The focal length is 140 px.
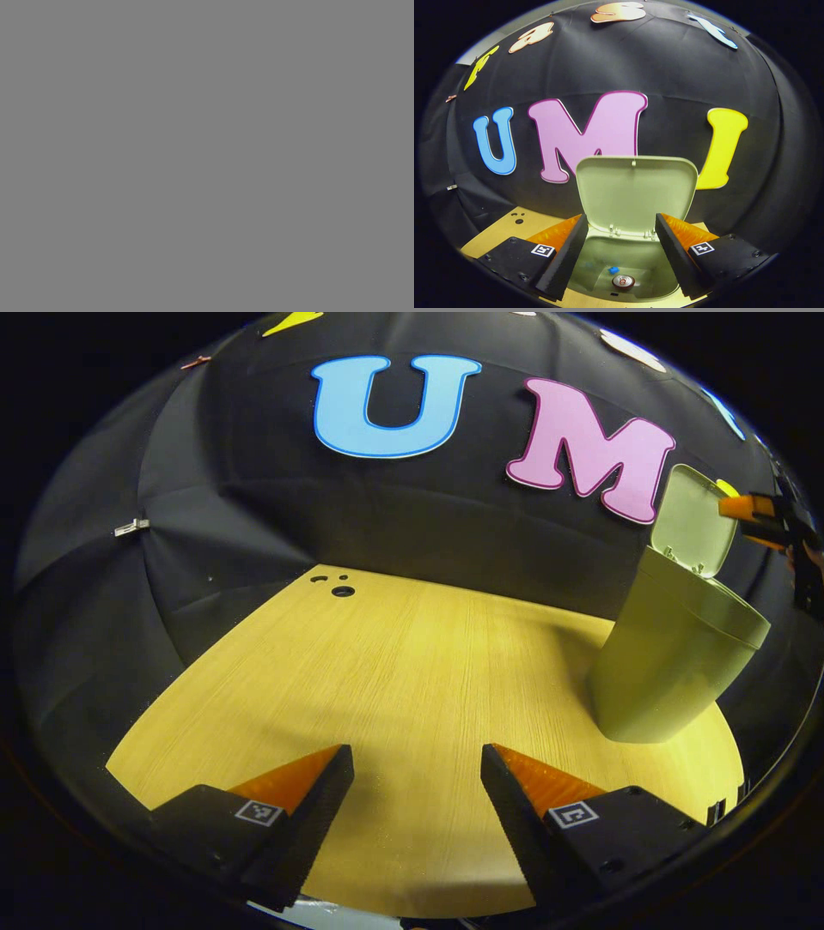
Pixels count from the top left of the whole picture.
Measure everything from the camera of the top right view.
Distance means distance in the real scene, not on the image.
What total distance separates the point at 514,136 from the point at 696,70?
60.0 centimetres

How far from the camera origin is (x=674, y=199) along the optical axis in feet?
0.64

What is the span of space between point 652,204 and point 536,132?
381mm

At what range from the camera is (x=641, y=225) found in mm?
221

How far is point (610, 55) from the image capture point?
26.5 centimetres

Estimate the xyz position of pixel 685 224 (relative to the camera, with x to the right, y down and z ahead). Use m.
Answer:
(0.062, 0.075, 0.103)

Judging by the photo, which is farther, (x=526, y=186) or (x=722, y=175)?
(x=526, y=186)

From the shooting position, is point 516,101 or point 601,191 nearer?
point 601,191

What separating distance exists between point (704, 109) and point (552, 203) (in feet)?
2.16

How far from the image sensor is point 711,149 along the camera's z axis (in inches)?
12.81

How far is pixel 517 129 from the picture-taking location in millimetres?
363

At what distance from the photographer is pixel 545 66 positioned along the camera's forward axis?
11.14 inches

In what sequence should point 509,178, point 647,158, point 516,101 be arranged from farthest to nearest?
point 509,178, point 516,101, point 647,158

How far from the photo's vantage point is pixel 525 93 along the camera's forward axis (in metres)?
0.32

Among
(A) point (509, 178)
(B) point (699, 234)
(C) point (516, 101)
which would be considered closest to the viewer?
(B) point (699, 234)

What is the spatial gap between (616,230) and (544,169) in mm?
325

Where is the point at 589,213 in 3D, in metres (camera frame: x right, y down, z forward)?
(-0.055, 0.125, 0.229)

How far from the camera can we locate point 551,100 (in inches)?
12.61

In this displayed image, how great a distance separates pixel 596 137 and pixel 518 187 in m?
0.47

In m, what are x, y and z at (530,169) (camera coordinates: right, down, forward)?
(-0.324, 0.061, 0.423)

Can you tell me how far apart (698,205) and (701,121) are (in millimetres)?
345

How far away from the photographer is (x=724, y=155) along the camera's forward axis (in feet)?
1.07
